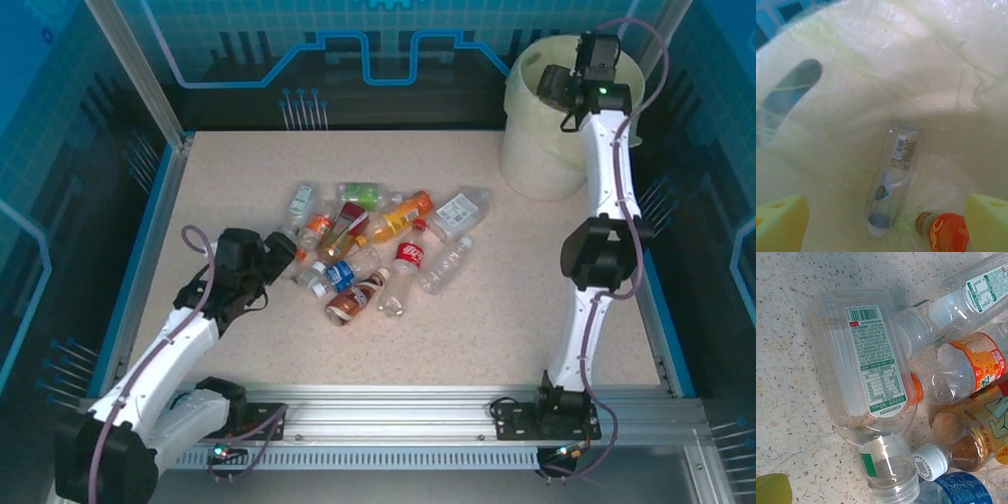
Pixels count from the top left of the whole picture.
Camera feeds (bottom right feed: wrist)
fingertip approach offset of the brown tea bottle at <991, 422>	12.2 cm.
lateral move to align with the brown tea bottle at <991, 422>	7.1 cm to the right.
